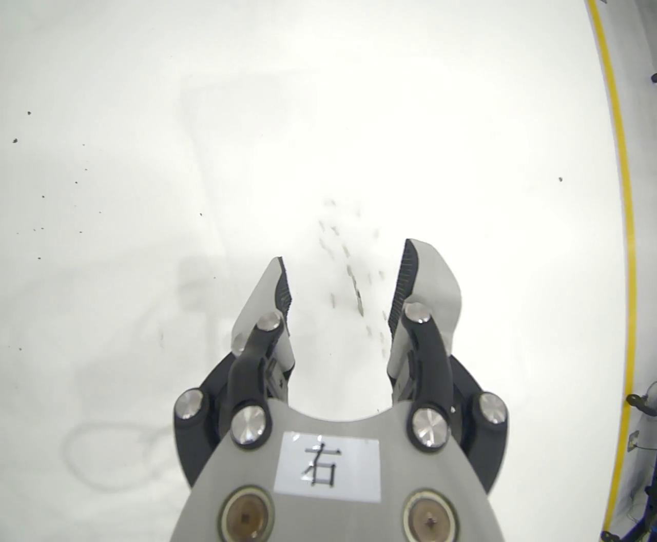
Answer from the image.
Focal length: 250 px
Prompt: Could you estimate how far the spot at pixel [402, 229] is from the camera? Round it.
Response: 18 cm.

Prompt: Tell which is farther away: the spot at pixel [506, 165] or the spot at pixel [116, 41].
Response: The spot at pixel [506, 165].

Prompt: I'd like the distance from the camera to the spot at pixel [117, 92]. Round it.
Response: 15 cm.

Prompt: Of the spot at pixel [366, 88] and the spot at pixel [152, 207], which sits deeper in the scene?
Response: The spot at pixel [366, 88].

Prompt: What depth does the camera see the spot at pixel [502, 362] at? Round it.
Response: 20 cm.

